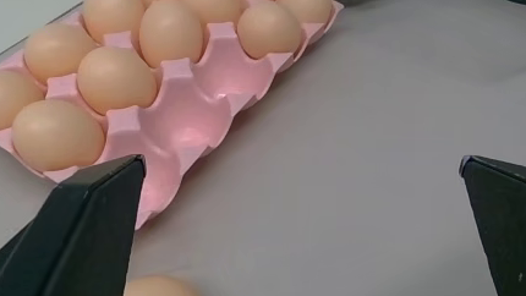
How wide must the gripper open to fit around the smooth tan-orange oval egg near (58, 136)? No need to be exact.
I'd say 42 mm.

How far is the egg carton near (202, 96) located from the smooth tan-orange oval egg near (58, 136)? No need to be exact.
About 79 mm apart.

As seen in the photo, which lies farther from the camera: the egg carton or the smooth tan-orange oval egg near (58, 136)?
It's the egg carton.

